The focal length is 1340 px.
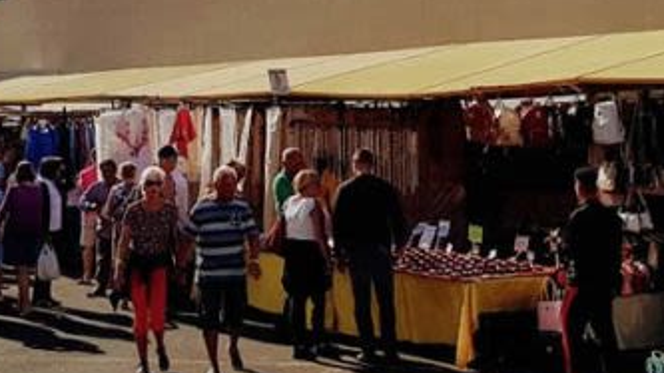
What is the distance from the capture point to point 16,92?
22.2 m

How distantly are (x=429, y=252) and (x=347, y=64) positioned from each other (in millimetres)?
4065

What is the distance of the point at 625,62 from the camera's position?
11.2 m

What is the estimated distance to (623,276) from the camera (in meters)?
10.6

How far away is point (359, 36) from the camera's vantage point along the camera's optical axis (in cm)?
2584

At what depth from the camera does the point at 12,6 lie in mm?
42938

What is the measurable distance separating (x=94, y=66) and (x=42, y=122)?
15.8 metres

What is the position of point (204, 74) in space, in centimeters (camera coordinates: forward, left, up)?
(1894, 181, 159)

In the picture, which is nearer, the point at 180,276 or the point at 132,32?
the point at 180,276

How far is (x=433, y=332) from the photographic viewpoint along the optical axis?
11554mm

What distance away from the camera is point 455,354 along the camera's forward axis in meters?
11.4

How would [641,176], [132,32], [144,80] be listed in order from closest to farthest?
[641,176] → [144,80] → [132,32]

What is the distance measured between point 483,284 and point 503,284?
0.63ft

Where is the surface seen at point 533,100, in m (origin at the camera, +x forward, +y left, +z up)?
(12.33, -1.82, 0.78)

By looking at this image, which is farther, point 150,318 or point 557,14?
point 557,14

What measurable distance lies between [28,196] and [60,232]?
153 inches

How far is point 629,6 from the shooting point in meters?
20.2

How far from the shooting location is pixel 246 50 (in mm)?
29364

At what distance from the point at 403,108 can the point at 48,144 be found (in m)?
7.93

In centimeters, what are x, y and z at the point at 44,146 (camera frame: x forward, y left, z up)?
(1960, 425, 58)

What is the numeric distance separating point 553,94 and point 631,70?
3.71 feet

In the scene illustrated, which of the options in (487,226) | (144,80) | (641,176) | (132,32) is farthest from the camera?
(132,32)

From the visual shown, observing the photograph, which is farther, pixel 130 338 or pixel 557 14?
pixel 557 14
